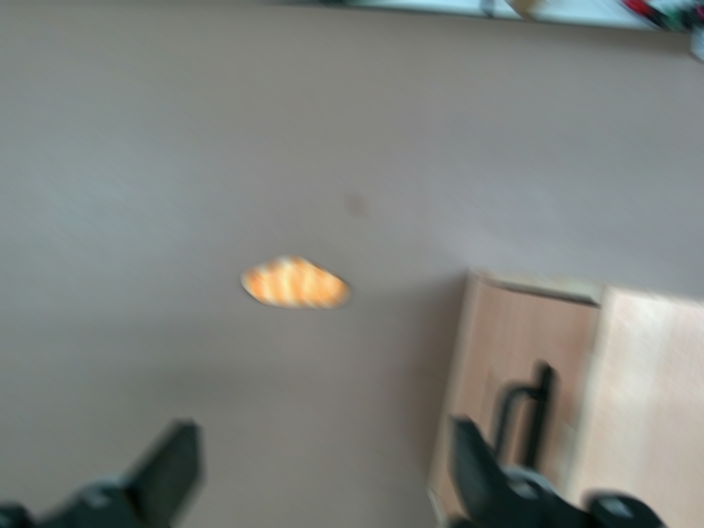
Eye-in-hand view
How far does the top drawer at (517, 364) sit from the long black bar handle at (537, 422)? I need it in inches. Roughly 3.0 in in a straight line.
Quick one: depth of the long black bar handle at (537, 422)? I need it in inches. I'd estimate 14.0 in.
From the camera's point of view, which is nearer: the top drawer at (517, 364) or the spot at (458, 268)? The top drawer at (517, 364) sits closer.
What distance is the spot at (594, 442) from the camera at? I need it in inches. About 11.5 in from the camera.
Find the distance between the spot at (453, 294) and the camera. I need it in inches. That's 24.3 in.
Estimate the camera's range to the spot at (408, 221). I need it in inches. 24.1 in, roughly.
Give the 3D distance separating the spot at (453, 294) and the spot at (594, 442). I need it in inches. About 13.3 in, straight-line.
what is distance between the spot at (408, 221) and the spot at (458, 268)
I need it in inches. approx 3.9 in
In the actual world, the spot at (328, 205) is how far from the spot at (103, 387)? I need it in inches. Estimated: 16.4 in.
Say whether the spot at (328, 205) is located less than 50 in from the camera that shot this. Yes
